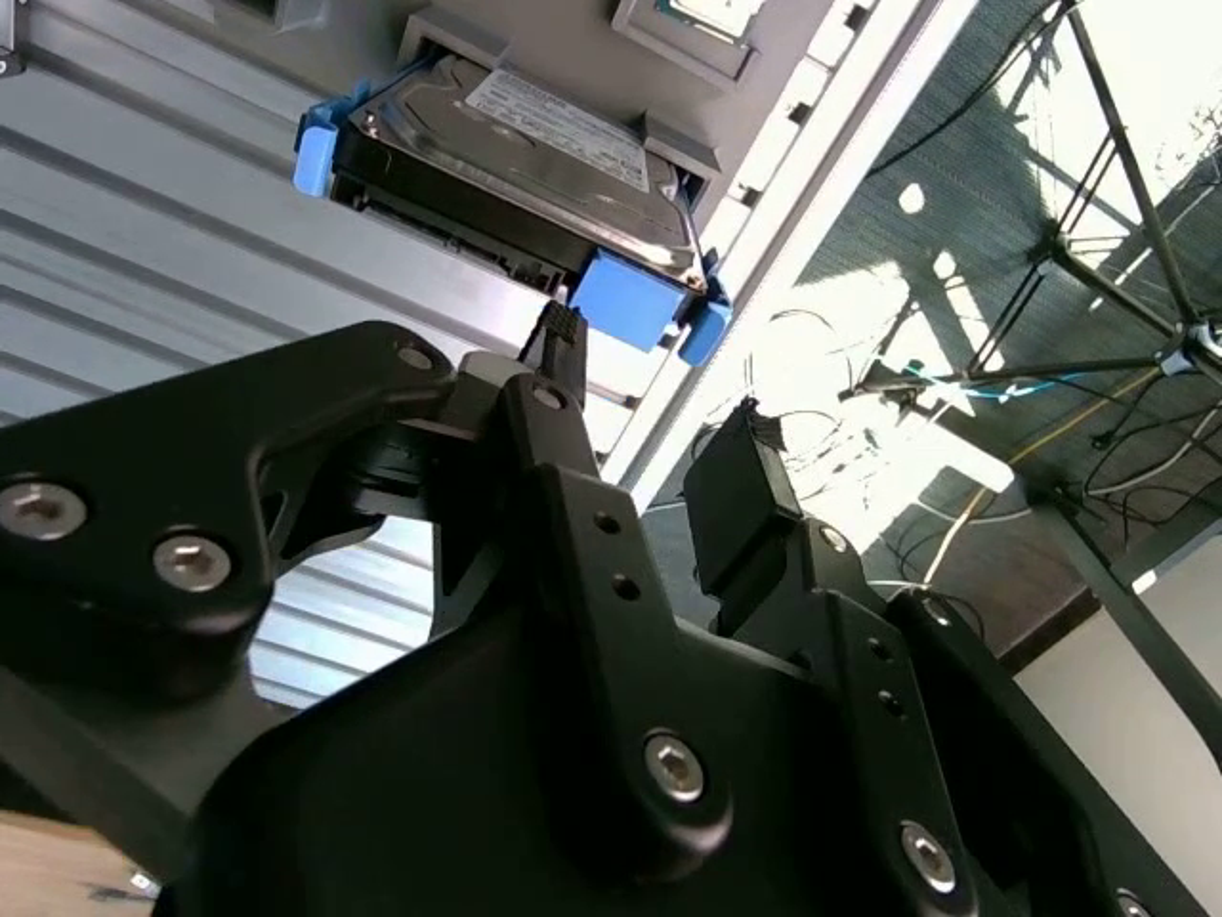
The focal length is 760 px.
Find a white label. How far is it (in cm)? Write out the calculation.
Position in the image: (503, 96)
Opposite edges: (480, 85), (646, 167)
Apparent size = √((646 − 480)² + (167 − 85)²) = 185 px
Real size ≈ 6.1 cm
Depth = focal length × real size ÷ apparent size = 760 × 6.1 ÷ 185 = 25.1 cm
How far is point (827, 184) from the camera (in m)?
0.336
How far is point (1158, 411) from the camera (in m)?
1.328
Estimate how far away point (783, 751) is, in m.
0.078
